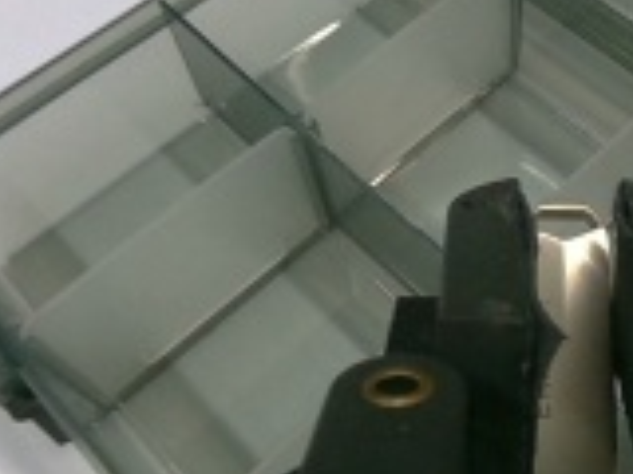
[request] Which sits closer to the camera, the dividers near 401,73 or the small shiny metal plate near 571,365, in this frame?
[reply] the small shiny metal plate
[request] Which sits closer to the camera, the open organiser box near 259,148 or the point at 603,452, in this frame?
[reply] the point at 603,452
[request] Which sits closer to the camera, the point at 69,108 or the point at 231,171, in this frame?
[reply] the point at 231,171
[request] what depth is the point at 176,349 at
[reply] 7.8 inches
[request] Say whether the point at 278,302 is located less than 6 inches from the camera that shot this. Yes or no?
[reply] no
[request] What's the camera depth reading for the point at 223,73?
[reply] 7.4 inches
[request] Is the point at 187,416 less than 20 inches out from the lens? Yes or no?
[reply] yes
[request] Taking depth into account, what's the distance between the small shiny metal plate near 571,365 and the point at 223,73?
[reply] 4.9 inches
